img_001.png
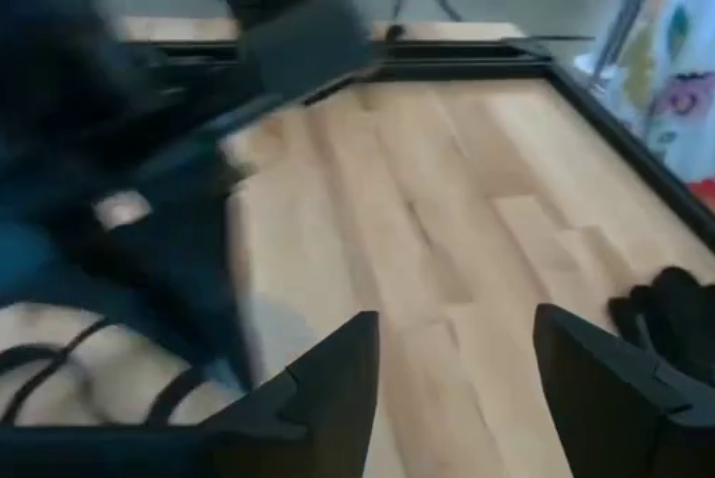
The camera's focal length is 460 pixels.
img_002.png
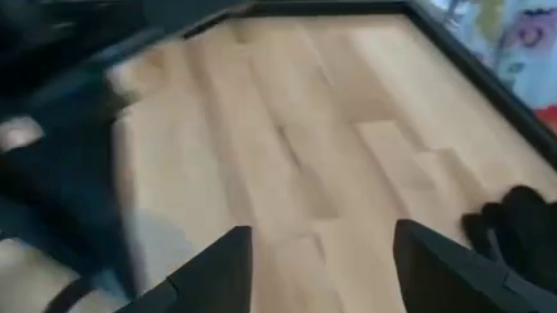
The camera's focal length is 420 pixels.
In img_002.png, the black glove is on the right.
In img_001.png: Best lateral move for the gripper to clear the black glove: left.
